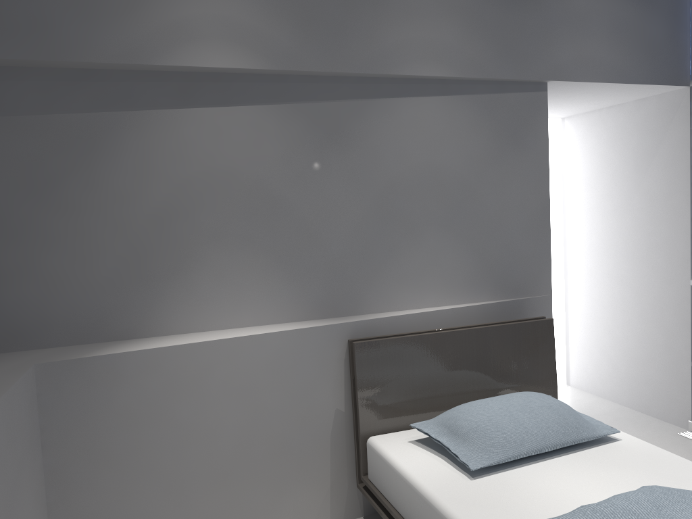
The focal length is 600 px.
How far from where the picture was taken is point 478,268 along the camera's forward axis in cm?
300

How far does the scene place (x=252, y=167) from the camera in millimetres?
2610

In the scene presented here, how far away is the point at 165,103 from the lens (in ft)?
8.13

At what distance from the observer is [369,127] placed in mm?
2775

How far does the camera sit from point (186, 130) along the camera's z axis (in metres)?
2.51

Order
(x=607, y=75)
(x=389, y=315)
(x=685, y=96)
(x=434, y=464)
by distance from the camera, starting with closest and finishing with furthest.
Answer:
1. (x=434, y=464)
2. (x=389, y=315)
3. (x=607, y=75)
4. (x=685, y=96)

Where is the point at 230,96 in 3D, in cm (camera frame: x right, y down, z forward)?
(-49, -70, 256)

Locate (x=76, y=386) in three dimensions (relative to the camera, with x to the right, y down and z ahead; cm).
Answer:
(-98, 46, 218)

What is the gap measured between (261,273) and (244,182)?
0.41m

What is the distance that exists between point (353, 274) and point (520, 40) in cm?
143

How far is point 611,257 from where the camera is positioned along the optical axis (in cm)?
403

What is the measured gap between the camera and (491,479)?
6.89 ft

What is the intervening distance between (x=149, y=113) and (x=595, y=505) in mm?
2138

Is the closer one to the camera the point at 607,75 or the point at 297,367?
the point at 297,367

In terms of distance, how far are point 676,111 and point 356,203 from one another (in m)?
2.08

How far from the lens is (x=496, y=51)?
2.92 m

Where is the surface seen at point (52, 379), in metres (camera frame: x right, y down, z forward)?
(-1.05, 0.43, 2.15)

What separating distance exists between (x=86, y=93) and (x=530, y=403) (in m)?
2.17

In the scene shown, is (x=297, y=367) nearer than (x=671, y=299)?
Yes

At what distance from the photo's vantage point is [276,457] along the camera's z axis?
253 cm

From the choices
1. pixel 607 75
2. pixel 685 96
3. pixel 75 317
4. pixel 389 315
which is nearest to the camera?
pixel 75 317

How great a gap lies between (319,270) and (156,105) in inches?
38.9

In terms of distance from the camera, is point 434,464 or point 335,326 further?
point 335,326
